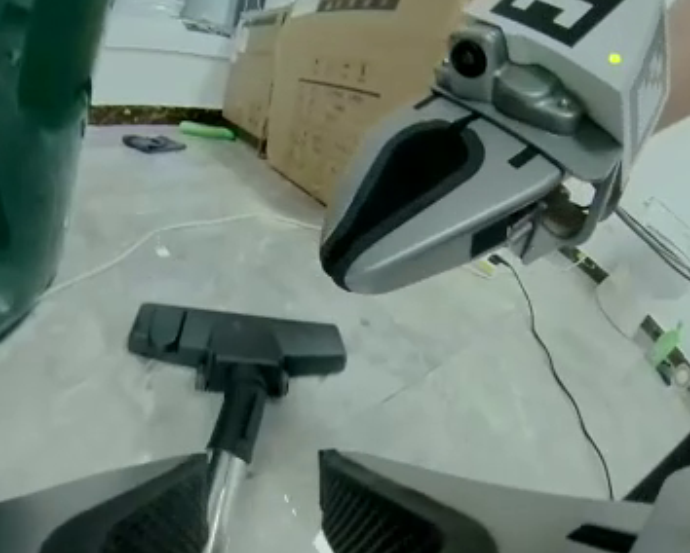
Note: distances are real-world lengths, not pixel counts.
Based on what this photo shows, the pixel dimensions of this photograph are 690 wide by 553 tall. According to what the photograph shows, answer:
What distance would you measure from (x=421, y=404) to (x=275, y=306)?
9.70 inches

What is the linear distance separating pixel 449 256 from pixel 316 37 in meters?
0.819

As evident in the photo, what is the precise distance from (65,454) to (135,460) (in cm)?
6.8

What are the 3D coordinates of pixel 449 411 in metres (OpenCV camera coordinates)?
(0.151, 0.182, 0.387)

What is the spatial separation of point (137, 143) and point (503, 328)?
3.876ft

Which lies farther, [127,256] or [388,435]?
[127,256]

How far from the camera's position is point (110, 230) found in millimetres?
414

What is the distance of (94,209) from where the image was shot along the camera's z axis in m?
0.448

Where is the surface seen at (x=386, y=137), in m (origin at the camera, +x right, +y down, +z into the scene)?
(0.024, -0.073, 0.153)

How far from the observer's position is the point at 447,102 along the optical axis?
14.5 cm

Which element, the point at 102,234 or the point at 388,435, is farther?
the point at 102,234

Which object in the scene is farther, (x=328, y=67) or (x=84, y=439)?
(x=328, y=67)

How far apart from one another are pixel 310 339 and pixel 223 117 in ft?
4.477

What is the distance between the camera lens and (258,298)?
42.2 centimetres

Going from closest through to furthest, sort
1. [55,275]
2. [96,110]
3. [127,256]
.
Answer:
[55,275] < [127,256] < [96,110]

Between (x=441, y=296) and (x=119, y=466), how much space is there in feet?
2.054

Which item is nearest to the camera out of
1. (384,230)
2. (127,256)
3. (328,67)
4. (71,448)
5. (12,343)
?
(384,230)

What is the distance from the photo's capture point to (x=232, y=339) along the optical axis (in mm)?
293

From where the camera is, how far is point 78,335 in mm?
247

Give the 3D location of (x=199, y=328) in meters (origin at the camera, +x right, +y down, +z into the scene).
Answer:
(-0.158, 0.056, 0.293)

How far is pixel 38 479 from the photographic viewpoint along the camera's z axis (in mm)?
124

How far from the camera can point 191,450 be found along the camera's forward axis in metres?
0.217

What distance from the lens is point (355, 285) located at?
0.418 feet
